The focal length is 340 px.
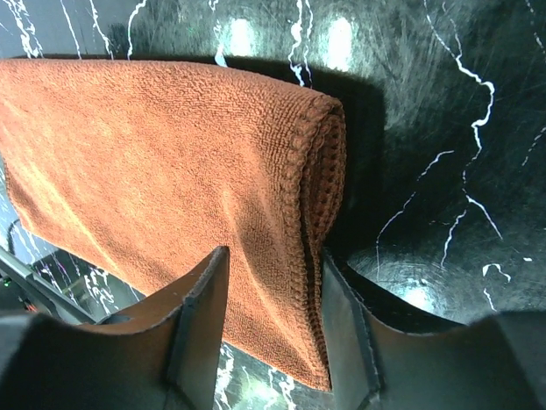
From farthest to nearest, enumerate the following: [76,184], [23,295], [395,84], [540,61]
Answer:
1. [23,295]
2. [76,184]
3. [395,84]
4. [540,61]

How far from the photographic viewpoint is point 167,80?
0.424 ft

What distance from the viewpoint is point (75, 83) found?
166 millimetres

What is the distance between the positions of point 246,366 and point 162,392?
0.642ft

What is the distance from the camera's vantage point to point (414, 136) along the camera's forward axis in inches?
4.20

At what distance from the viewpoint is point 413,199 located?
4.59 inches

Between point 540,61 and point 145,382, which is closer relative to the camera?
point 145,382

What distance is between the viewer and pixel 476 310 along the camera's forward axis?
0.122 meters

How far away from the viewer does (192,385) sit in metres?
0.079

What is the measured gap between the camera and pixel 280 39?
117 mm

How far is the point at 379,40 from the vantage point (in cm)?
10.0

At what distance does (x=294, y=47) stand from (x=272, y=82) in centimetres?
1.5

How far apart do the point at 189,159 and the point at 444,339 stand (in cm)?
12.2

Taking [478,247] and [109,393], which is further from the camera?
[478,247]

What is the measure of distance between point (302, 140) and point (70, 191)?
200 millimetres

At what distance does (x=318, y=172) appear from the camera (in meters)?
0.114

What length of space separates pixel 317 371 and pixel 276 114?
0.113m

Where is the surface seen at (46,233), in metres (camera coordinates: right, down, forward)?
(-0.198, 0.025, 0.299)

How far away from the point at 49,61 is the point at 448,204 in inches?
8.11

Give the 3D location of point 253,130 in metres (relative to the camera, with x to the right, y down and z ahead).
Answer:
(-0.006, -0.024, 0.111)

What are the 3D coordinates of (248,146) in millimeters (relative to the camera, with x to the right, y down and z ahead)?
(-8, -20, 116)

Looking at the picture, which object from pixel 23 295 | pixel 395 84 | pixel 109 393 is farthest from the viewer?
pixel 23 295
